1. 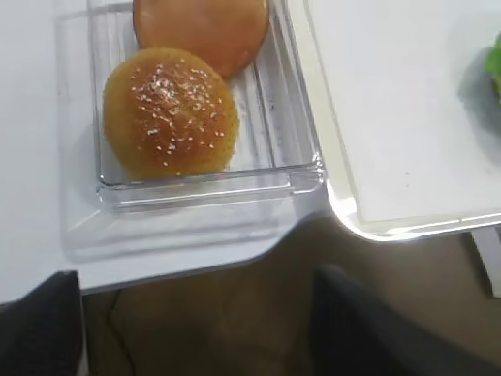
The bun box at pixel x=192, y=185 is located 16.5 centimetres from the end effector's fingertips.
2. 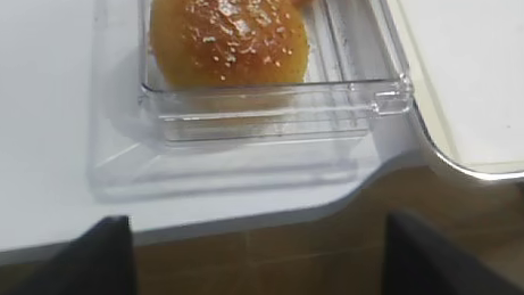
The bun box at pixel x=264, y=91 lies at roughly 26.6 centimetres from the camera.
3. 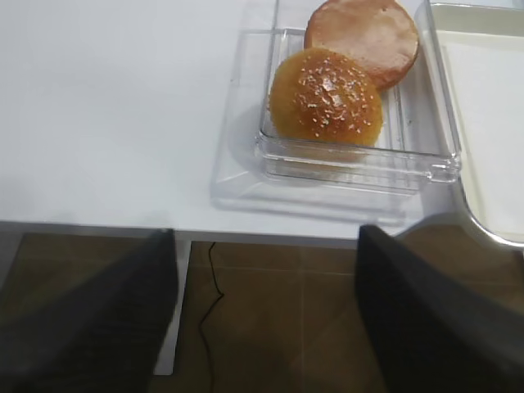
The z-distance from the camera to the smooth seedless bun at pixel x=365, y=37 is 34.2 centimetres.
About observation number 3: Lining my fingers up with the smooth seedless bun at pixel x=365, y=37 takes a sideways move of 8.9 centimetres to the right.
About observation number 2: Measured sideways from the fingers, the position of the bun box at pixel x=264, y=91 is 0.6 centimetres to the right.
